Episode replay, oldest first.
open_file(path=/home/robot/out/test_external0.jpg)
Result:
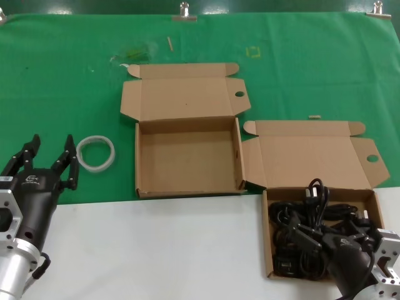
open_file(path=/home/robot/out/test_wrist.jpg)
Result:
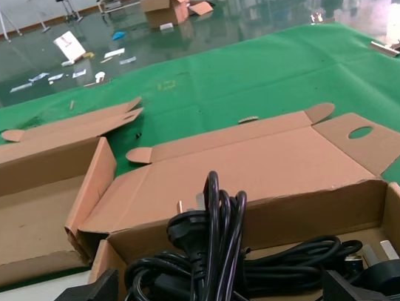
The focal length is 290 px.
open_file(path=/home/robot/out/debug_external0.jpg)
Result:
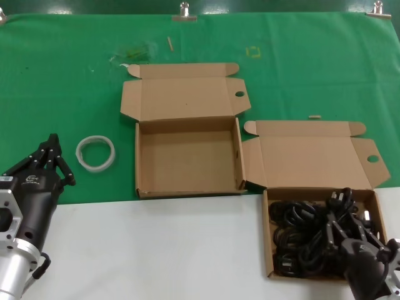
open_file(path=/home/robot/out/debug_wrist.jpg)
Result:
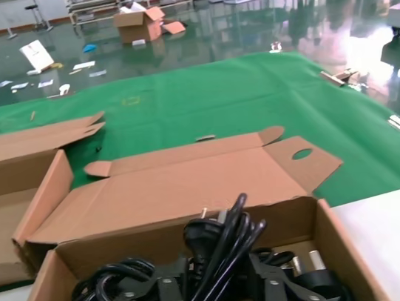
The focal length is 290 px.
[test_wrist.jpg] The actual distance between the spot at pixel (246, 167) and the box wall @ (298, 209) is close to 90 mm.
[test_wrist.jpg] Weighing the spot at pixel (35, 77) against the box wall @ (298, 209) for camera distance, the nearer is the box wall @ (298, 209).
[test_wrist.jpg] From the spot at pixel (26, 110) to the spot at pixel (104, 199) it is 538 mm.
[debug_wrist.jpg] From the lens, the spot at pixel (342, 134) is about 427 mm away.
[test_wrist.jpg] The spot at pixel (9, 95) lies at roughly 3293 mm from the camera.
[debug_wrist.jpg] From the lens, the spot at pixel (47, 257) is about 252 mm away.
